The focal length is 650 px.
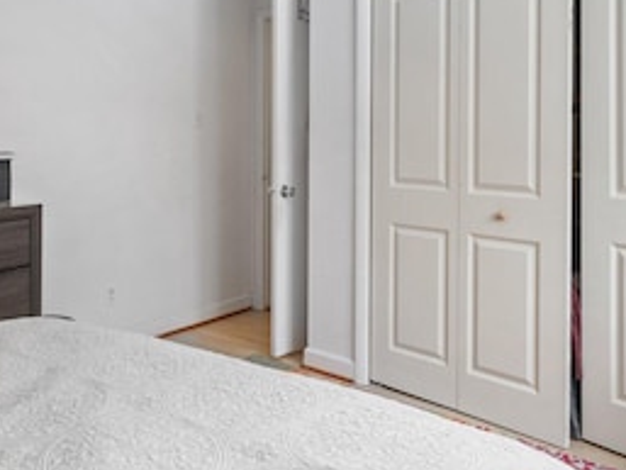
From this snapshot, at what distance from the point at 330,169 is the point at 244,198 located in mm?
1423

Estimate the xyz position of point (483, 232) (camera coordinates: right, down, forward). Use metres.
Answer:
(0.75, -0.04, 3.16)

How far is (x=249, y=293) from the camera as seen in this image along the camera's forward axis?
5.03 meters

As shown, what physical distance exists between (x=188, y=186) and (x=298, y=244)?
0.93 m

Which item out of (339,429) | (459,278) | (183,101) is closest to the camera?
(339,429)

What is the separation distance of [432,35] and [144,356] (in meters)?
2.23

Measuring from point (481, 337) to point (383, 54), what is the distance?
56.2 inches

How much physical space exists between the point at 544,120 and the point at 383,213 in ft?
2.95

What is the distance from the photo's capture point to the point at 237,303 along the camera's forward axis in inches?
194

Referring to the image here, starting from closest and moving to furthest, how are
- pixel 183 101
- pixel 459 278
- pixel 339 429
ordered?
pixel 339 429 → pixel 459 278 → pixel 183 101

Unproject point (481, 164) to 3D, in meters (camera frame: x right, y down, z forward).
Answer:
(0.74, -0.35, 3.12)

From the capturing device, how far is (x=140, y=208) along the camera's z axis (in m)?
4.00

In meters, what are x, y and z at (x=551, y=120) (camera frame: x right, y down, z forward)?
(0.99, -0.51, 2.91)

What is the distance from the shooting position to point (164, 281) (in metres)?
4.24

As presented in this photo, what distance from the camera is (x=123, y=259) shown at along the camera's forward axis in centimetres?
392

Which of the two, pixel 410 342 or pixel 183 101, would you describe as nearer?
pixel 410 342

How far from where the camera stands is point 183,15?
13.5 ft

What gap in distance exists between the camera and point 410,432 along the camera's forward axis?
1.31m

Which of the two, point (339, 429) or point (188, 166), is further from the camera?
point (188, 166)

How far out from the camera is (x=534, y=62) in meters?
2.92

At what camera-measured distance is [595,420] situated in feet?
10.1

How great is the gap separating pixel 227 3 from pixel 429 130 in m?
2.02

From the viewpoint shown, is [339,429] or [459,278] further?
[459,278]
